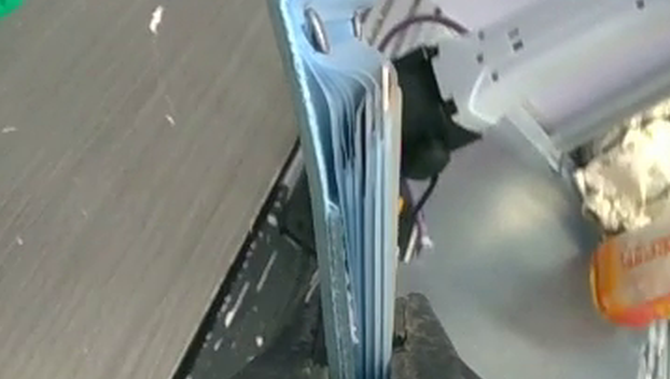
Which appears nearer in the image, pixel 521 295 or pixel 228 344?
pixel 228 344

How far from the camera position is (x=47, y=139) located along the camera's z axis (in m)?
0.54

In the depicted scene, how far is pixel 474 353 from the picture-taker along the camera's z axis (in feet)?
2.42

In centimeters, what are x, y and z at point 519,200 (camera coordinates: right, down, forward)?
(20.6, 1.3, 88.8)

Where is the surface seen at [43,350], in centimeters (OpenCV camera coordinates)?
(-17.2, 9.5, 48.2)

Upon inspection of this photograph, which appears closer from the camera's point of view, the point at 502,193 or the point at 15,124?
the point at 15,124

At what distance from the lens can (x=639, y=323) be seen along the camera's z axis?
0.89 m

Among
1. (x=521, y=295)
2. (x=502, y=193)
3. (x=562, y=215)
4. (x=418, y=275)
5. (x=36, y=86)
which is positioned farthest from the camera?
(x=562, y=215)

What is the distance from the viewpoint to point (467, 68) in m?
0.59

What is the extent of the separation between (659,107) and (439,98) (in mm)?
513

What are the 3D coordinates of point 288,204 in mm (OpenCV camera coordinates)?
(-37, 12, 657)

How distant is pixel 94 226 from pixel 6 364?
0.11 m

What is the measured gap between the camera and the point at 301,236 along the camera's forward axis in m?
0.65

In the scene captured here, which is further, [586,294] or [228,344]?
[586,294]

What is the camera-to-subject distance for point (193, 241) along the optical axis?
583 mm

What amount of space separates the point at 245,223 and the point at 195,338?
4.14 inches

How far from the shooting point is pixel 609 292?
88.5 cm

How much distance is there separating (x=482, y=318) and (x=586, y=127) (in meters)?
0.32

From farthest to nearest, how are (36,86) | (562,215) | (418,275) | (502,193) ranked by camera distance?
1. (562,215)
2. (502,193)
3. (418,275)
4. (36,86)

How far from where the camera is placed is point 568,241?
92.0 cm

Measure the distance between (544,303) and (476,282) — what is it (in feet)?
0.35

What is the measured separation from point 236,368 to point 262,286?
0.228 feet

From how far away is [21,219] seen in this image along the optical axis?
50.7 cm
